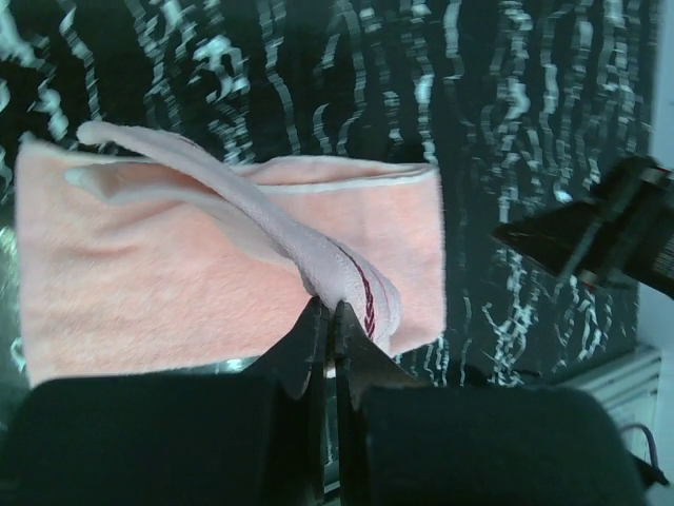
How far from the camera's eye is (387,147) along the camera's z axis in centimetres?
38.1

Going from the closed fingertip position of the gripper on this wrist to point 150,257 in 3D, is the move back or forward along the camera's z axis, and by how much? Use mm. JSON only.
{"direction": "forward", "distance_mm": 150}

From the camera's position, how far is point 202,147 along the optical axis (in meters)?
0.313

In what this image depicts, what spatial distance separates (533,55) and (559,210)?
218 mm

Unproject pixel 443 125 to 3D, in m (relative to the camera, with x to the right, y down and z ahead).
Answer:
(0.104, -0.129, 0.404)

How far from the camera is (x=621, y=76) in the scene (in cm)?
50.8

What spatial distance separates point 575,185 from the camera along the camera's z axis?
50.4 centimetres

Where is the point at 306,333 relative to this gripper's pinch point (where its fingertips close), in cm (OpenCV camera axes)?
(-0.6, 0.0, -4.4)

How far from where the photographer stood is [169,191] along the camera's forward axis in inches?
11.16

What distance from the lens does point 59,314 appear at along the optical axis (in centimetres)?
28.3

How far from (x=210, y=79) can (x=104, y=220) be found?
0.422ft

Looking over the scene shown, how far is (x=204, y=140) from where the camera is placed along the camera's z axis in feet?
1.025

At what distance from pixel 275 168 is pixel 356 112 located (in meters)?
0.093

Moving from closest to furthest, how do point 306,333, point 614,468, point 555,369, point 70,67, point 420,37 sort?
1. point 614,468
2. point 306,333
3. point 70,67
4. point 420,37
5. point 555,369

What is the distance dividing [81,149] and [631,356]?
75.8cm

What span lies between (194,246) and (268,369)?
0.825 ft

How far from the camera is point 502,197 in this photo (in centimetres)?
45.4

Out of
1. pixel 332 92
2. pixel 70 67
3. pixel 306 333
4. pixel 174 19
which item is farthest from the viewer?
pixel 332 92

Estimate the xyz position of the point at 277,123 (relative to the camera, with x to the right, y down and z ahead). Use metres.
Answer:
(-0.050, -0.108, 0.333)

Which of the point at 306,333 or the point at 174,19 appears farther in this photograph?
the point at 174,19

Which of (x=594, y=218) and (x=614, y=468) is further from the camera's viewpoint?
(x=594, y=218)

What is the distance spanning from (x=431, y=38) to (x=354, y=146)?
0.425 feet

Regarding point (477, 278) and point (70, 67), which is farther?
point (477, 278)

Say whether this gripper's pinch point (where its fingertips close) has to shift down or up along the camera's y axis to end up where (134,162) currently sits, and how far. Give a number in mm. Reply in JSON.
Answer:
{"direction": "up", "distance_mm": 85}

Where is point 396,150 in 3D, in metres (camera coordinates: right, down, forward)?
(0.054, -0.100, 0.386)

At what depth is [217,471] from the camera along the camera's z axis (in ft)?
0.118

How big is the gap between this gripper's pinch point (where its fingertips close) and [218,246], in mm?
197
